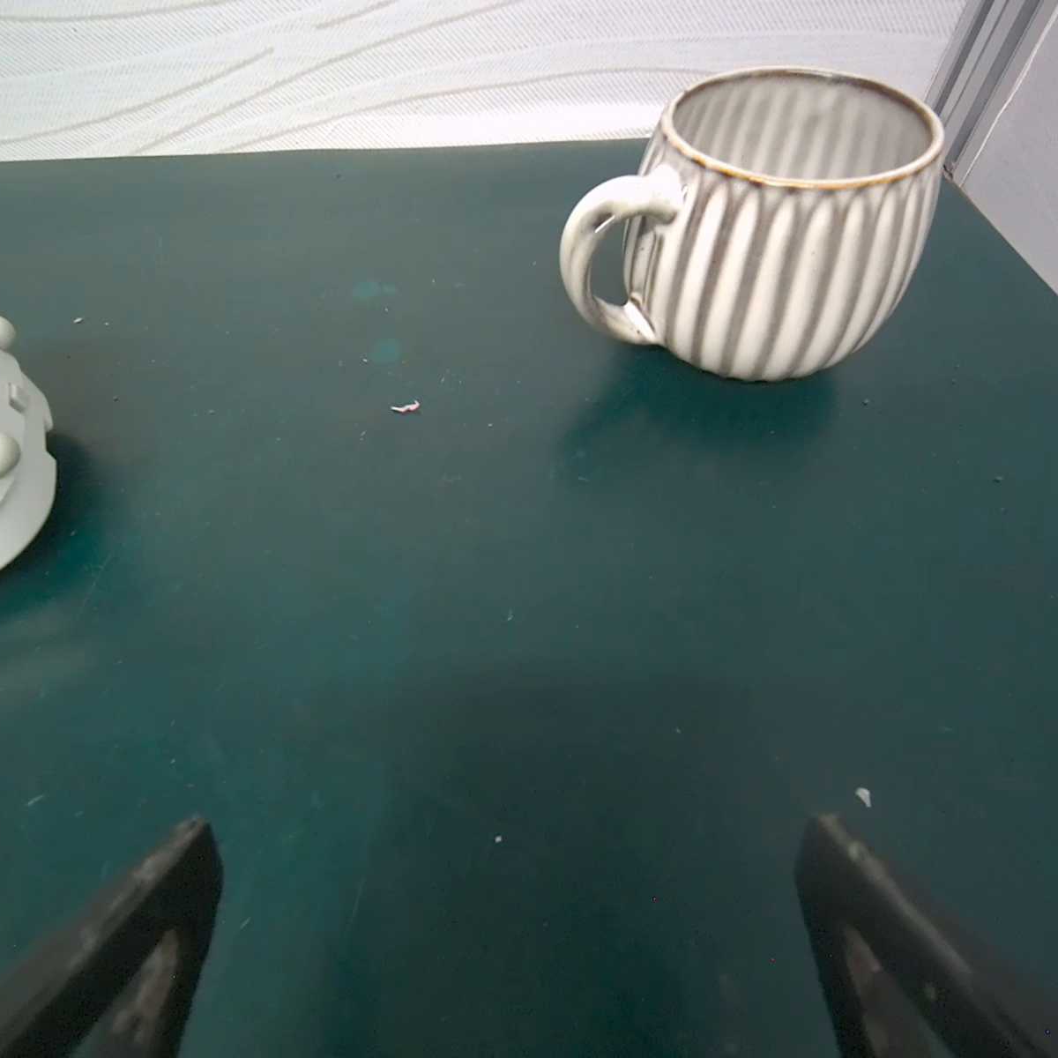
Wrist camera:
How far should the jaws open to grab the striped mug? Reply in plain English.
In reality, the striped mug is 0.099 metres wide.
